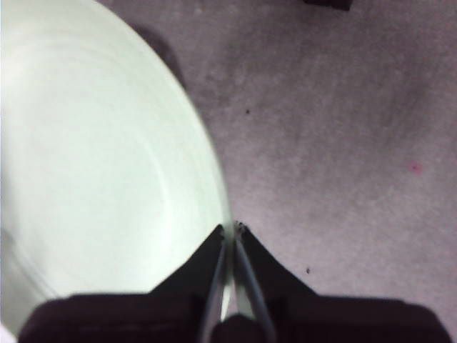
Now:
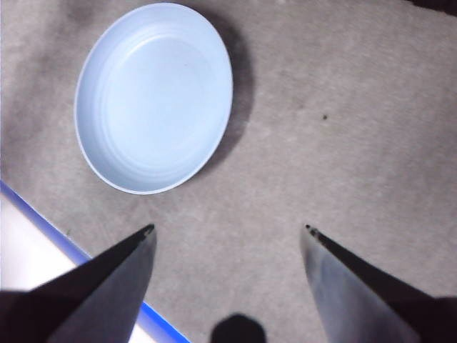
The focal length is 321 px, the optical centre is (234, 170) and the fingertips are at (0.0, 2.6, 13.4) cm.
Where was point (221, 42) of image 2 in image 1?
[152, 54]
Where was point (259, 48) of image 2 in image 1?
[186, 56]
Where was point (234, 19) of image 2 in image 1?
[161, 32]
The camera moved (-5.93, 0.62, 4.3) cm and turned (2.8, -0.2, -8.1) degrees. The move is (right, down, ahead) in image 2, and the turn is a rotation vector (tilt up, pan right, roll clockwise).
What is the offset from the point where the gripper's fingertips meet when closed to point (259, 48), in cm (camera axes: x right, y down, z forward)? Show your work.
In image 1: (186, 56)
Lens distortion: small
Corrected for the turn = (186, 56) rotated by (-2.8, 0.2, 8.1) degrees = (203, 68)
Shift in x = 203 - 259 = -56 px
Pixels from centre = 203 - 234 = -31 px
Depth = (focal length * move right - pixels from centre * move ahead) / shift = (321 * (-5.93) - (-31) * 4.3) / (-56) = (-1903.53 - (-133.3)) / (-56) = -1770.23 / (-56) = 31.6 cm
Right of the camera = (x - centre x) * depth / focal length = (259 - 234) * 31.6 / 321 = 2.5 cm
Down from the camera = (y - centre y) * depth / focal length = (48 - 170) * 31.6 / 321 = -12.0 cm
Offset = (right, down, depth) - fingertips = (2.5, -12.0, 31.6) - (0.0, 2.6, 13.4) = (2.5, -14.6, 18.2) cm
Would closing now pinch that exact spot? no
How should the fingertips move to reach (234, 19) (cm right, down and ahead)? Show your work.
In image 1: (161, 32)
Lens distortion: small
Corrected for the turn = (161, 32) rotated by (-2.8, 0.2, 8.1) degrees = (182, 42)
Shift in x = 182 - 234 = -52 px
Pixels from centre = 182 - 234 = -52 px
Depth = (focal length * move right - pixels from centre * move ahead) / shift = (321 * (-5.93) - (-52) * 4.3) / (-52) = (-1903.53 - (-223.6)) / (-52) = -1679.93 / (-52) = 32.3 cm
Right of the camera = (x - centre x) * depth / focal length = (234 - 234) * 32.3 / 321 = 0.0 cm
Down from the camera = (y - centre y) * depth / focal length = (19 - 170) * 32.3 / 321 = -15.2 cm
Offset = (right, down, depth) - fingertips = (0.0, -15.2, 32.3) - (0.0, 2.6, 13.4) = (0.0, -17.8, 18.9) cm
Would closing now pinch that exact spot? no
